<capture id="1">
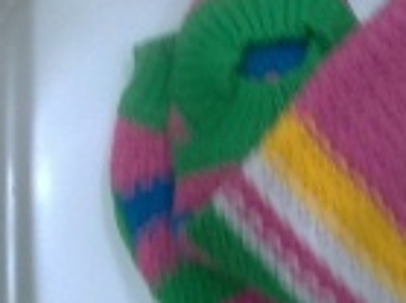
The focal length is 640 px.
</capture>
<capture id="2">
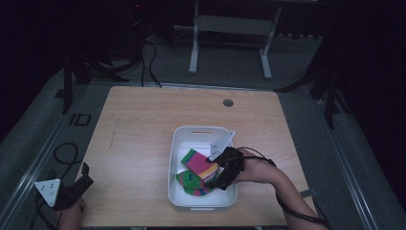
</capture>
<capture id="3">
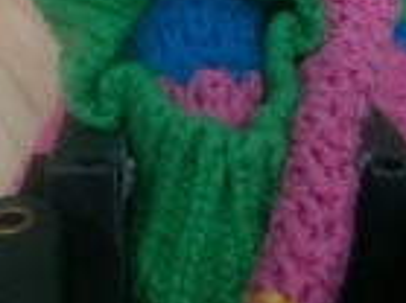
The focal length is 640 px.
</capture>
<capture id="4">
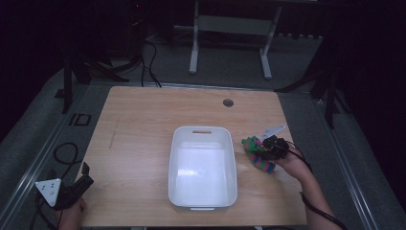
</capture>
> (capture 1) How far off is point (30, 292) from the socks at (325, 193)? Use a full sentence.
The estimated distance from point (30, 292) to the socks at (325, 193) is 10.2cm.
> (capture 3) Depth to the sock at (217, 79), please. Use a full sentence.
In camera coordinates, the sock at (217, 79) has a depth of 8.3cm.
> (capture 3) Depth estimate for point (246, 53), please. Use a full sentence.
Point (246, 53) appears at a camera distance of 8.5cm.
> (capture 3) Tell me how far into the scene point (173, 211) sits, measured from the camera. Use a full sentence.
The picture puts point (173, 211) at a depth of 8.0cm.
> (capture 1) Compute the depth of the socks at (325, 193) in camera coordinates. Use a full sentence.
Seen from the camera, the socks at (325, 193) lie at a depth of 16.0cm.
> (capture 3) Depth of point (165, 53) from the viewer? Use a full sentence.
The depth at point (165, 53) is 8.4cm.
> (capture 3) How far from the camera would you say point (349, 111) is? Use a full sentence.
Point (349, 111) has a depth from the camera of 8.3cm.
